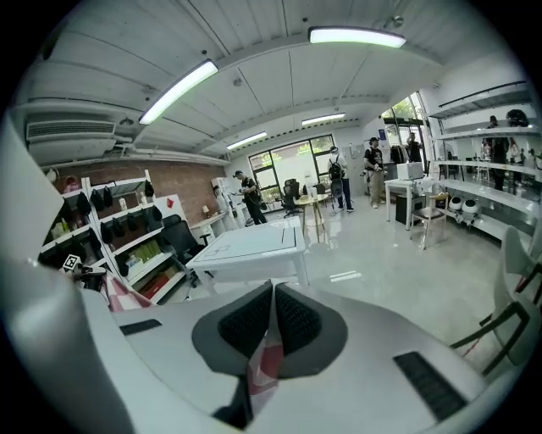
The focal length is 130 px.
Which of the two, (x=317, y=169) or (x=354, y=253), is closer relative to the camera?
(x=354, y=253)

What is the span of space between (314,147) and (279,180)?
206.8 cm

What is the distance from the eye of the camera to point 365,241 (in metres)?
1.891

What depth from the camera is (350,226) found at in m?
2.536

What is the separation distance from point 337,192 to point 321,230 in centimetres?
97.2

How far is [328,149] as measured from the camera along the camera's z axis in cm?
485.2

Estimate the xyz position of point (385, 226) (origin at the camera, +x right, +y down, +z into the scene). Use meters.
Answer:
(2.209, 0.116, 2.041)

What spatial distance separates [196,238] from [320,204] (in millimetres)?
4408

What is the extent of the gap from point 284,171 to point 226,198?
2.906 metres

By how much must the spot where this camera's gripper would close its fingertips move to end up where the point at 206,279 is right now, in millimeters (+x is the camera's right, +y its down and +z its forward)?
(-470, 370, 725)

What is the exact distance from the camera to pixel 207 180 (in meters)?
4.470

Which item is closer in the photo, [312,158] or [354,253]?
[354,253]

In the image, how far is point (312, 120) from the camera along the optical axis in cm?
302.8

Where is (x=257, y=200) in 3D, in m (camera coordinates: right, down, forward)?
(-0.419, -0.562, 3.544)

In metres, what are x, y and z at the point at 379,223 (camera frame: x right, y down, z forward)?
(2.239, 0.053, 2.238)

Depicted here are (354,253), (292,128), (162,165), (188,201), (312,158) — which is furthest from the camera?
(312,158)

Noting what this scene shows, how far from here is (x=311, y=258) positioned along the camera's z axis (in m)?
1.928

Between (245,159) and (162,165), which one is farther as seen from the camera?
(245,159)

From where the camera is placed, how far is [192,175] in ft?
12.195

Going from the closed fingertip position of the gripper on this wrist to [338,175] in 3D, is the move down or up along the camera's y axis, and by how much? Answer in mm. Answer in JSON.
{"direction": "up", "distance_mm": 1172}

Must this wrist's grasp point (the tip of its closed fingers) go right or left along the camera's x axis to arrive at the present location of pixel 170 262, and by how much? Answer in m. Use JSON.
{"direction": "left", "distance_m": 2.074}

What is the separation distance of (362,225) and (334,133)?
4.354 metres

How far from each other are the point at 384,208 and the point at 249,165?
5.344 meters

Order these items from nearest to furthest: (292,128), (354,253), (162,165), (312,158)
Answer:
1. (354,253)
2. (162,165)
3. (292,128)
4. (312,158)

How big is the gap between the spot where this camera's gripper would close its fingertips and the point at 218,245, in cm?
103.0

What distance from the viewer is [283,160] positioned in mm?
5370

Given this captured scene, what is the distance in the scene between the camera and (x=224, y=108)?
86.58 inches
